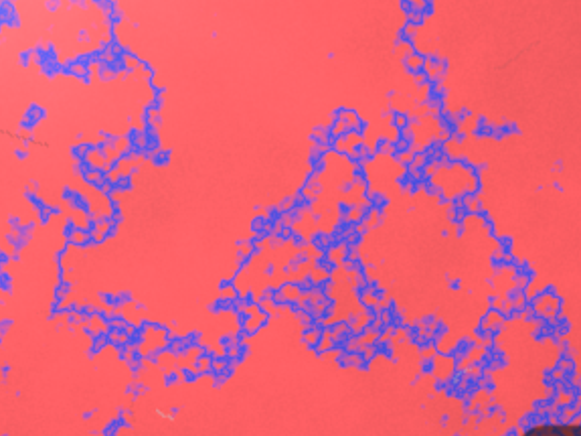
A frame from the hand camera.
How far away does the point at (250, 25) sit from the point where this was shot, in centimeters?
approx. 23.1 cm

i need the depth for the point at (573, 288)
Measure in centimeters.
approx. 25.5 cm

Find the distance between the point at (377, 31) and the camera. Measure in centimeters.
approx. 23.6 cm

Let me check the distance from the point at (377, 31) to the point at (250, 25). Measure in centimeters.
approx. 2.8 cm

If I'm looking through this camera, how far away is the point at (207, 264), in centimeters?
approx. 23.9 cm

